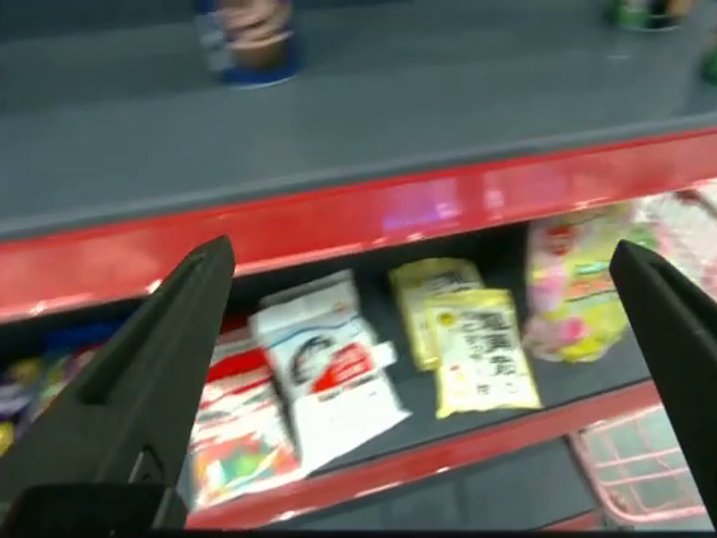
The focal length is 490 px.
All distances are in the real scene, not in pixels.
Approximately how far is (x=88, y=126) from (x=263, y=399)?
1.195 ft

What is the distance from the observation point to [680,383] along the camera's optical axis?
0.306 ft

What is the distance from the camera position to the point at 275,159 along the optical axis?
30.0 cm

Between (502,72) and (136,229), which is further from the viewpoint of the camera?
(502,72)

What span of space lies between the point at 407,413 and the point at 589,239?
311 mm

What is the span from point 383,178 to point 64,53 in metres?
0.335

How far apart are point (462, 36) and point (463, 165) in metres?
0.202

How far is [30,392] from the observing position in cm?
63.8

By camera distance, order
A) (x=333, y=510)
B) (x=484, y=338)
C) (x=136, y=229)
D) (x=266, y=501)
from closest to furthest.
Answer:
1. (x=136, y=229)
2. (x=266, y=501)
3. (x=484, y=338)
4. (x=333, y=510)

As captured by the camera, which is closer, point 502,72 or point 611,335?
point 502,72

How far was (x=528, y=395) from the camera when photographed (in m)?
0.619

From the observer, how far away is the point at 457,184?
0.960ft

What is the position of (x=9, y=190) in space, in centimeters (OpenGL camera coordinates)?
(-20.0, 4.5, -29.4)

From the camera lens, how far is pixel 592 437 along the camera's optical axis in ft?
3.302

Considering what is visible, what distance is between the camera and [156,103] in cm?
36.4

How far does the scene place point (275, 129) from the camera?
327 millimetres

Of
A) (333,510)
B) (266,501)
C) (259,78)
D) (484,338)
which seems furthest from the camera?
(333,510)

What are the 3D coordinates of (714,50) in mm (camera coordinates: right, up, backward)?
(281, 173, -369)

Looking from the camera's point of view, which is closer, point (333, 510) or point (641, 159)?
point (641, 159)

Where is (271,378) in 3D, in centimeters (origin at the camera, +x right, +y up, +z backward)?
(-10.8, -13.7, -61.3)

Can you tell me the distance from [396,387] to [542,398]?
0.194 meters

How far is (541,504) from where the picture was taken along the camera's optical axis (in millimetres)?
900

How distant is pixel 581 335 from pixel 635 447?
550 millimetres
